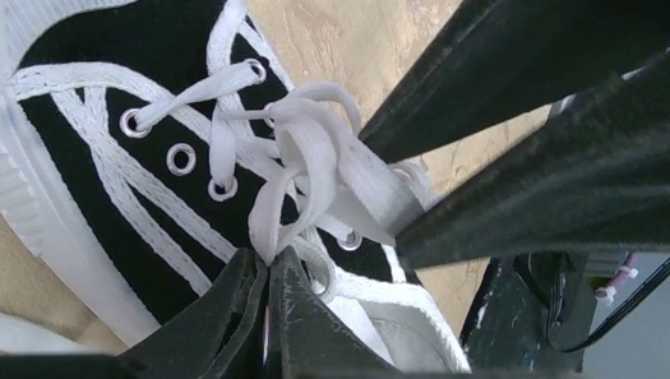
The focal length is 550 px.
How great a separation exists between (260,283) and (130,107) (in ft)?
0.216

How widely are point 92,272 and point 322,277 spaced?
0.206ft

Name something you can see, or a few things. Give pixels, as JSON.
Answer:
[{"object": "white laces", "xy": [297, 143]}]

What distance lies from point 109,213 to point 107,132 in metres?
0.022

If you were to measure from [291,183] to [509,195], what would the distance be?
66 mm

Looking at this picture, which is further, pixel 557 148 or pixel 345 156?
pixel 345 156

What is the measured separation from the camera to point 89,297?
15.3 cm

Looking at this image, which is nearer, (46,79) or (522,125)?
(46,79)

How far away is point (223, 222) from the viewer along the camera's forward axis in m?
0.151

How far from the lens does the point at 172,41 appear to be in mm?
155

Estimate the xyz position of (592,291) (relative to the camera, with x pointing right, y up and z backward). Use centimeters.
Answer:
(19.4, -7.7, -43.1)

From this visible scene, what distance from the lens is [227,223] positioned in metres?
0.151

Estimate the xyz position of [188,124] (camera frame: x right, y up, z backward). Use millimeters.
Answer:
(-41, 18, -151)

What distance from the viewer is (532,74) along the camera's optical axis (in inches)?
4.67

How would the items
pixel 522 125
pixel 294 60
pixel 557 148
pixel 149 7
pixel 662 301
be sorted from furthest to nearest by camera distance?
pixel 662 301
pixel 522 125
pixel 294 60
pixel 149 7
pixel 557 148

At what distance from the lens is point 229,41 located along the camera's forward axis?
163 mm

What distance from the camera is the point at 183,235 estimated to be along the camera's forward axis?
0.485 ft

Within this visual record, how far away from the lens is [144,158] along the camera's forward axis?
0.475 feet
